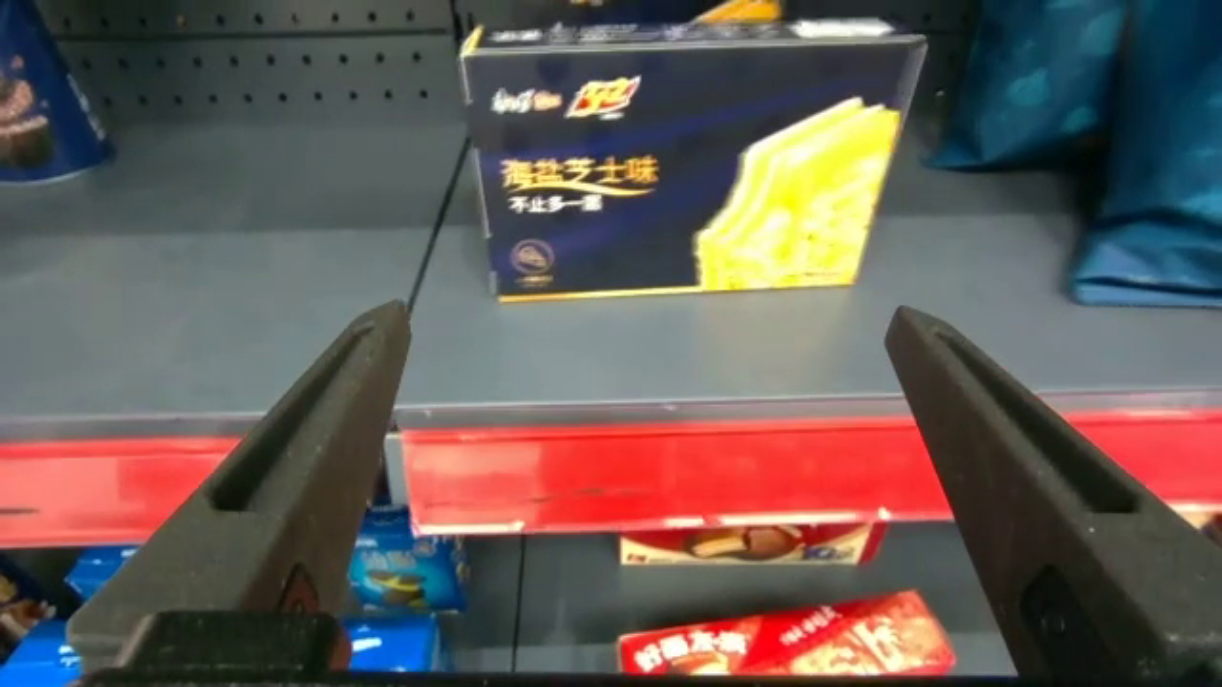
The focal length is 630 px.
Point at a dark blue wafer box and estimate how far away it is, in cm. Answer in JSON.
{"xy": [697, 163], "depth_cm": 24.5}
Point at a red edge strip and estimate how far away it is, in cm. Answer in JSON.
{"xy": [669, 468], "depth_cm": 23.4}
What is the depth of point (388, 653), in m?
0.436
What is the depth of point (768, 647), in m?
0.476
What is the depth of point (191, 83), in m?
0.454
